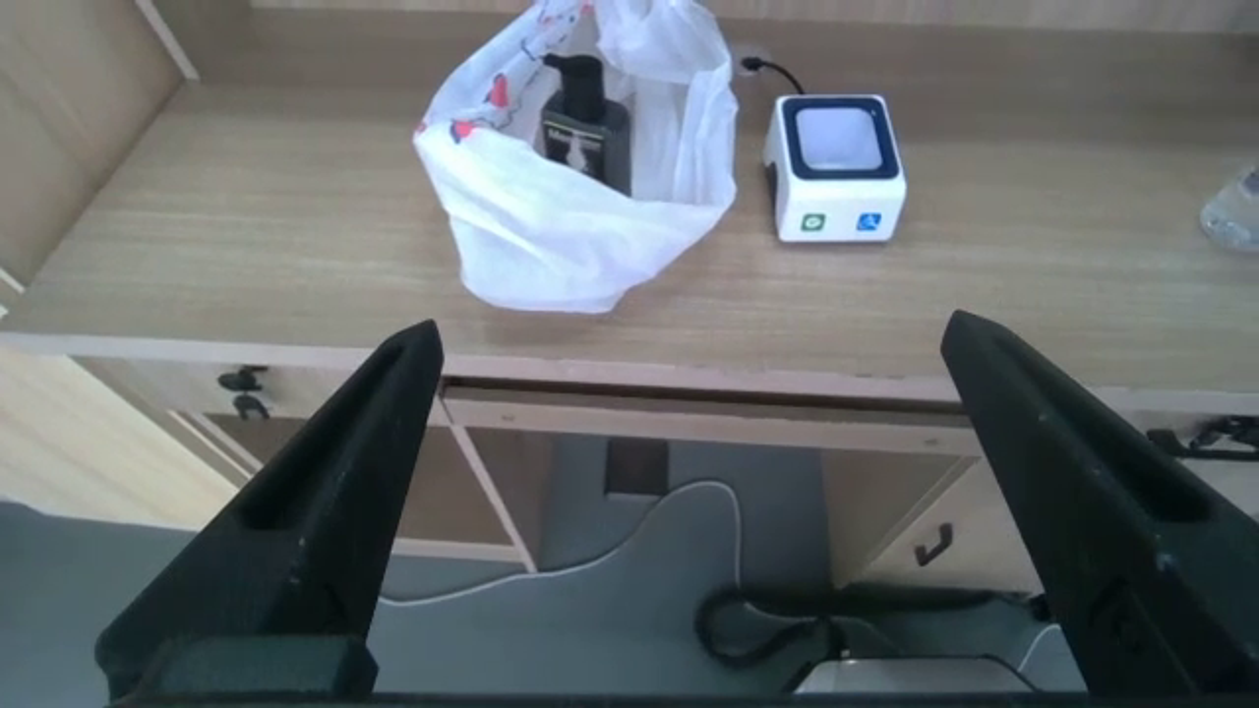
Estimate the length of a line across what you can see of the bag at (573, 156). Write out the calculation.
Real span ~ 23.9 cm
Endpoints: (419, 156), (732, 156)
Span in the image = 732 - 419 = 313 px
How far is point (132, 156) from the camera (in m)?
0.61
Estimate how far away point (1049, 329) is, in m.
0.50
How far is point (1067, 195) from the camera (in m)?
0.58
